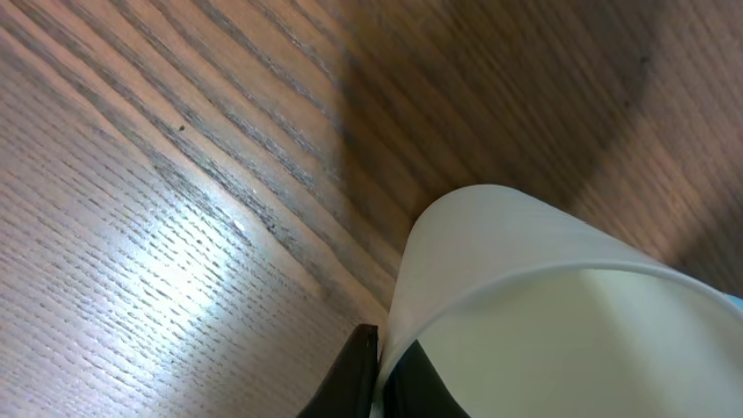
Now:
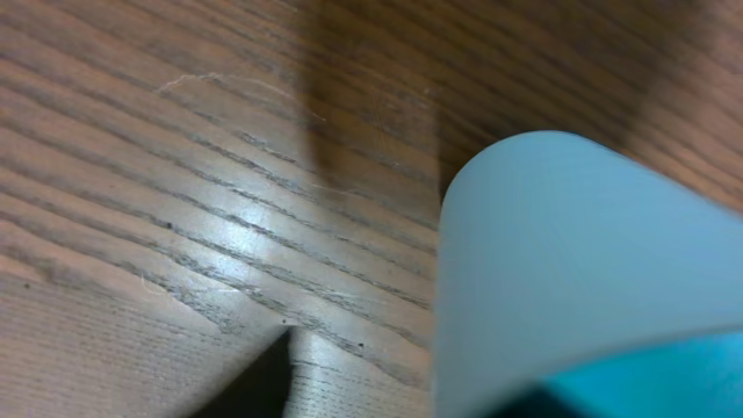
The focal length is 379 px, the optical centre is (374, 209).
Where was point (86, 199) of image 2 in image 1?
[391, 246]
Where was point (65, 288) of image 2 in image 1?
[328, 307]
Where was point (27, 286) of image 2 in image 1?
[301, 297]
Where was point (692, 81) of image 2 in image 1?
out of view
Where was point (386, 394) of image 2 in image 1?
out of view
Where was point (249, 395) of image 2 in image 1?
on the gripper
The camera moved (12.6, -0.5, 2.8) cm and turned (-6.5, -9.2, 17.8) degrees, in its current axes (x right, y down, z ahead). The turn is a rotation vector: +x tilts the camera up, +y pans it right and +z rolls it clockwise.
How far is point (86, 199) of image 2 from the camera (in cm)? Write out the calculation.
Same point in image 1: (391, 246)
Lens distortion: small
Corrected for the turn = (391, 246) rotated by (6.5, 9.2, -17.8) degrees = (456, 187)
Shift in x = 456 - 86 = 370 px
Pixels from centre = 456 - 374 = 82 px
Depth = (focal length × move right - pixels from centre × move ahead) / shift = (379 × 12.6 - 82 × 2.8) / 370 = (4775.4 - 229.6) / 370 = 4545.8 / 370 = 12.3 cm
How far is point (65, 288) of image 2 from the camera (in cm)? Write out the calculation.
Same point in image 1: (328, 307)
Lens distortion: small
Corrected for the turn = (328, 307) rotated by (6.5, 9.2, -17.8) degrees = (413, 263)
Shift in x = 413 - 65 = 348 px
Pixels from centre = 413 - 374 = 39 px
Depth = (focal length × move right - pixels from centre × move ahead) / shift = (379 × 12.6 - 39 × 2.8) / 348 = (4775.4 - 109.2) / 348 = 4666.2 / 348 = 13.4 cm
